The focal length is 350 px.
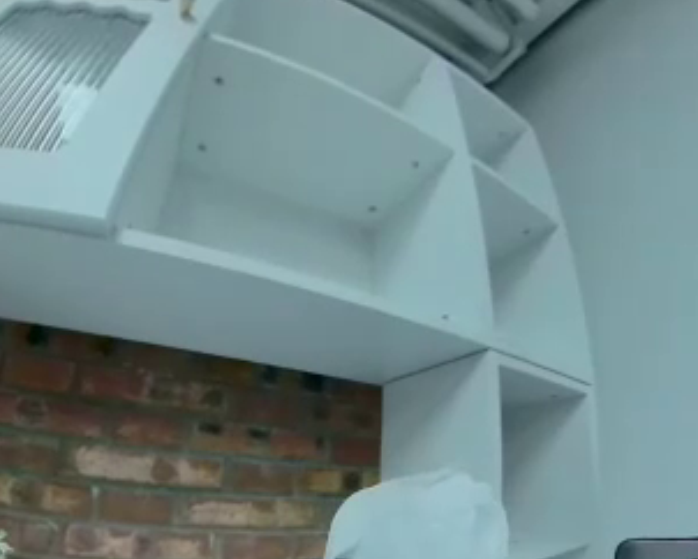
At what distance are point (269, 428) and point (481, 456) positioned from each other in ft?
1.072

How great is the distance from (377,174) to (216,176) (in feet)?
0.881

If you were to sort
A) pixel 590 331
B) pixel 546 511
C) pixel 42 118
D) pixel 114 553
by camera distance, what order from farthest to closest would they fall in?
1. pixel 590 331
2. pixel 546 511
3. pixel 114 553
4. pixel 42 118

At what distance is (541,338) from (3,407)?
0.891 metres

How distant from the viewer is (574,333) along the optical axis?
1.853ft

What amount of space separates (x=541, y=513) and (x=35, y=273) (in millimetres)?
777

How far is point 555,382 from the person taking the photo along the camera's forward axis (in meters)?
0.455

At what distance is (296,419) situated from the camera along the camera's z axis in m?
0.537

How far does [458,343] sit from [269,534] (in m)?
0.402

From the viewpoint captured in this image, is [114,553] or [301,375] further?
[301,375]

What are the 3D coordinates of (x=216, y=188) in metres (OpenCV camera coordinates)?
(-0.219, -0.163, 0.587)

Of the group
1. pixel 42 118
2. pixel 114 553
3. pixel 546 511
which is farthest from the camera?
pixel 546 511

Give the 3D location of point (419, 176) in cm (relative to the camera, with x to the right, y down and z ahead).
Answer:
(11.6, -17.2, 59.9)

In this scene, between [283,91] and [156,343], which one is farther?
[283,91]

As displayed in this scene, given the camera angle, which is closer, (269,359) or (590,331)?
(269,359)

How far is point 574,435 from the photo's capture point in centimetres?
49.0

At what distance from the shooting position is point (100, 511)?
1.093ft

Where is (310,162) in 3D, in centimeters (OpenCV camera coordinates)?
(-5.9, -19.0, 58.0)

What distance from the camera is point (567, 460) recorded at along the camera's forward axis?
0.480 m

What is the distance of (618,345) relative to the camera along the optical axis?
0.773 metres

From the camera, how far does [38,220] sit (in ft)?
0.678

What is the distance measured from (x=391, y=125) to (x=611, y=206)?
784 millimetres

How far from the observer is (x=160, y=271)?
27.3 centimetres
